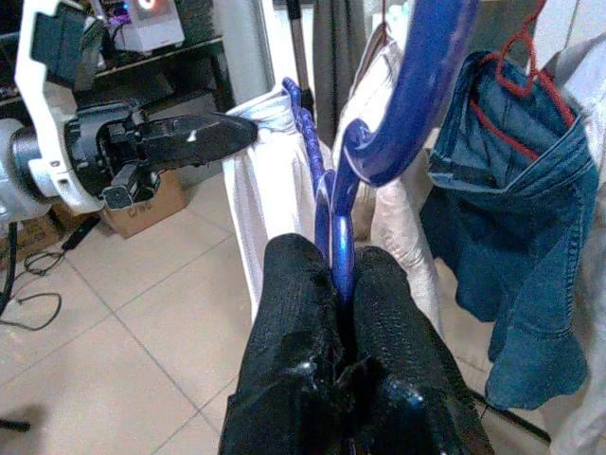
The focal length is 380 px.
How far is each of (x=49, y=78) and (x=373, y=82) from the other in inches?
15.47

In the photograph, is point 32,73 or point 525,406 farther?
point 525,406

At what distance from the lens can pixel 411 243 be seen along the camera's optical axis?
21.03 inches

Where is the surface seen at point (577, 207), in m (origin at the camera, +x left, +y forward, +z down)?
(-0.268, 0.381, -0.020)

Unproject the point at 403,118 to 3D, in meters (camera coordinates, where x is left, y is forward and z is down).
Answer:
(-0.015, 0.060, -0.017)

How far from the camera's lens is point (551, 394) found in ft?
1.628

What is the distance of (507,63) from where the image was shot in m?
0.488

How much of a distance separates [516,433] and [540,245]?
24.78 inches

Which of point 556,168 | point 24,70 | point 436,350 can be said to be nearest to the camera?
point 436,350

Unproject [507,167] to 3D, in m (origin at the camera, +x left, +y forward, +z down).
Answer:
(-0.283, 0.539, -0.083)

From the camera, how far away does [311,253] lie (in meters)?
0.082

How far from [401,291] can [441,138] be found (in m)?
0.545

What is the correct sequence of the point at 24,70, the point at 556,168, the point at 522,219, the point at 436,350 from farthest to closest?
the point at 522,219
the point at 556,168
the point at 24,70
the point at 436,350

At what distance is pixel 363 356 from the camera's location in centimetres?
6.4

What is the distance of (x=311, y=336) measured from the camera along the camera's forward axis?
6.2 cm

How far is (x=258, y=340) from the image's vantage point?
0.064m

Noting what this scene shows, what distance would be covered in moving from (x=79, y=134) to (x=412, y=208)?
0.417 metres

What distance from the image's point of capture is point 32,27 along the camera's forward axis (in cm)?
18.9

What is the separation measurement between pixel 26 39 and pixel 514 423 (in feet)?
3.511

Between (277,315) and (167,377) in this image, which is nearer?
(277,315)

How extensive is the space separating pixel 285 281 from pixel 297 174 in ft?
0.527

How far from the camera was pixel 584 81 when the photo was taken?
0.454 m

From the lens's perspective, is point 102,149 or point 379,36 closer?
point 102,149
